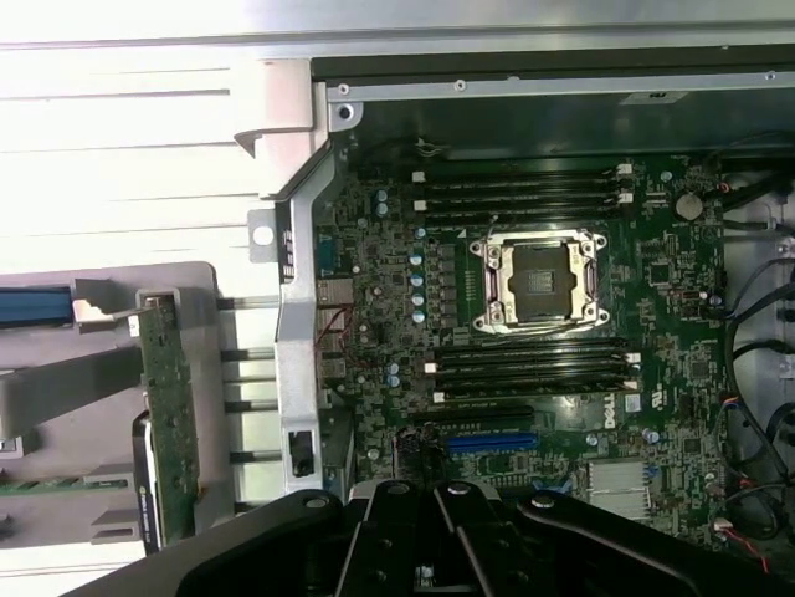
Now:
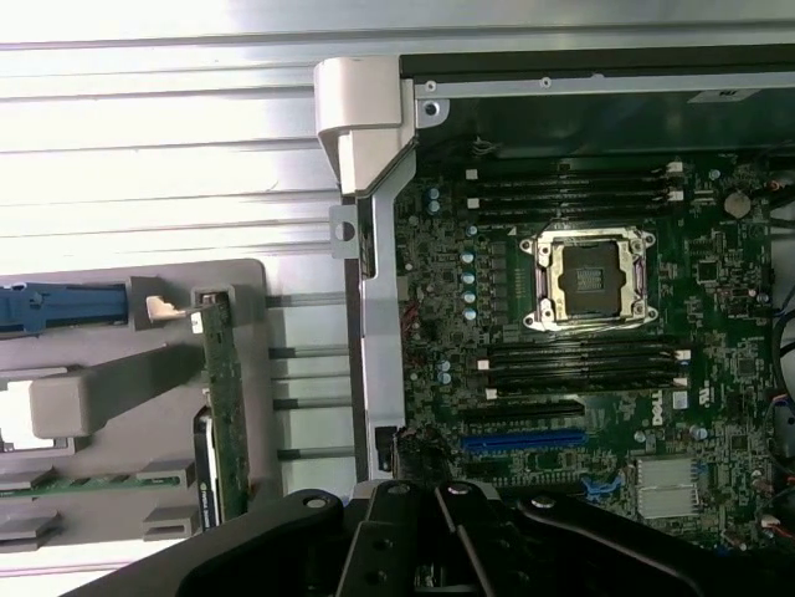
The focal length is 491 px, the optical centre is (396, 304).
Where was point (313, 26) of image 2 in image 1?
[264, 28]
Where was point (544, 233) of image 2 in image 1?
[494, 235]
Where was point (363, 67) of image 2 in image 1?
[274, 71]
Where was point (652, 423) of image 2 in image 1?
[605, 426]
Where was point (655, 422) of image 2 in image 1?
[607, 425]
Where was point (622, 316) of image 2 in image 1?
[573, 319]
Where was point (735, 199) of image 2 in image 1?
[687, 201]
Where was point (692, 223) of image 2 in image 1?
[644, 225]
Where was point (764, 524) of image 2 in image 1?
[717, 527]
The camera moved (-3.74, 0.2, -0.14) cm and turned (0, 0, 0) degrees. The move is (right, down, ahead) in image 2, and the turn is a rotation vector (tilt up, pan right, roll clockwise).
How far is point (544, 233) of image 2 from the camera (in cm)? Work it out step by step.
Same point in image 1: (494, 235)
Lens distortion: small
Corrected for the turn = (494, 235) rotated by (0, 0, 0) degrees = (494, 235)
Shift in x = 494 - 544 = -50 px
Pixels from centre = 494 - 396 = 98 px
Depth = (focal length * move right - pixels from centre * move ahead) / shift = (491 * (-3.74) - 98 * (-0.14)) / (-50) = (-1836.34 - (-13.72)) / (-50) = -1822.62 / (-50) = 36.5 cm
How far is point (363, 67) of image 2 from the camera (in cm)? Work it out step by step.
Same point in image 1: (274, 71)
Lens distortion: small
Corrected for the turn = (274, 71) rotated by (0, 0, 0) degrees = (274, 71)
Shift in x = 274 - 363 = -89 px
Pixels from centre = 274 - 396 = -122 px
Depth = (focal length * move right - pixels from centre * move ahead) / shift = (491 * (-3.74) - (-122) * (-0.14)) / (-89) = (-1836.34 - 17.08) / (-89) = -1853.42 / (-89) = 20.8 cm
